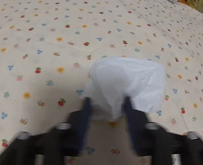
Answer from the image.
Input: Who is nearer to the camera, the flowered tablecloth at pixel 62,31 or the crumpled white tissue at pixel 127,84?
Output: the crumpled white tissue
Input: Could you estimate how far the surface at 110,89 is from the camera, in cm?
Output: 11.7 cm
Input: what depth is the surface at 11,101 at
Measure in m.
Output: 0.116 m
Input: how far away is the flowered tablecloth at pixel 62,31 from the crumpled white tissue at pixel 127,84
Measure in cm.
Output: 12.3 cm
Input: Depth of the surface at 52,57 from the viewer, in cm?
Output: 15.3 cm
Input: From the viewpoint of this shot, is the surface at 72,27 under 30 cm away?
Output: yes
